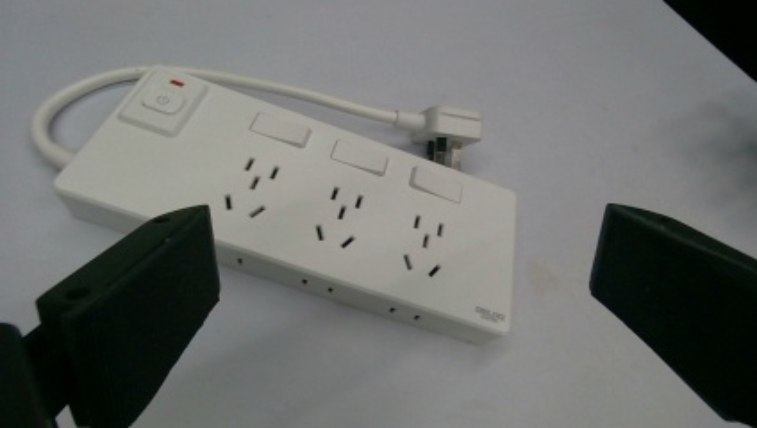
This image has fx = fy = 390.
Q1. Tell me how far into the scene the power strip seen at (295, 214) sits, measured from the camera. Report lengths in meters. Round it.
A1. 0.18 meters or so.

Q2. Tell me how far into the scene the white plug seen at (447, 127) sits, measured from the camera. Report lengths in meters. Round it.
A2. 0.22 meters or so.

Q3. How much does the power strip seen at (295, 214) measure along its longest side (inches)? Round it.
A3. I'd say 10 inches.

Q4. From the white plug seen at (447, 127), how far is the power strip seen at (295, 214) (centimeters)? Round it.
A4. Straight line: 10 centimeters.

